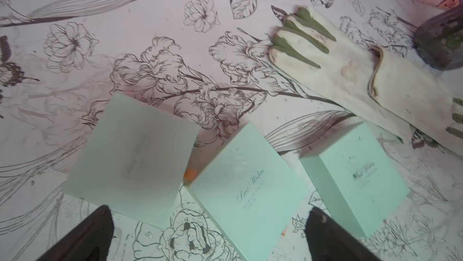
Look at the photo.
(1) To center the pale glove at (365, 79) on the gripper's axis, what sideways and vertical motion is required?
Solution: Right by 25.7 centimetres and down by 2.2 centimetres.
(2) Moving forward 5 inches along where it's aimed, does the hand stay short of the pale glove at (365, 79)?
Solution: Yes.
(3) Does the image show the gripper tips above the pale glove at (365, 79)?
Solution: No.
